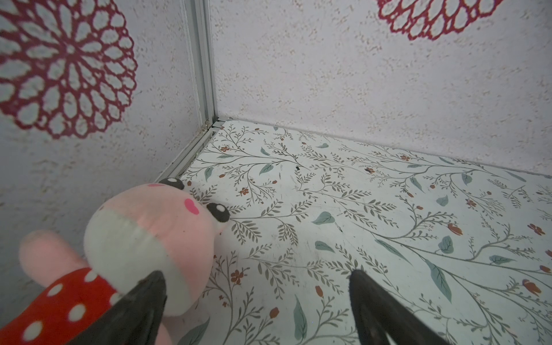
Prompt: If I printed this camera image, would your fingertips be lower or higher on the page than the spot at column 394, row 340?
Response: Higher.

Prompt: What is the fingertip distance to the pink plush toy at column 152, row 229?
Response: About 0.094 m.

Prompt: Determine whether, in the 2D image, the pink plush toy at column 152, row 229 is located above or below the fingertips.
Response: Above.

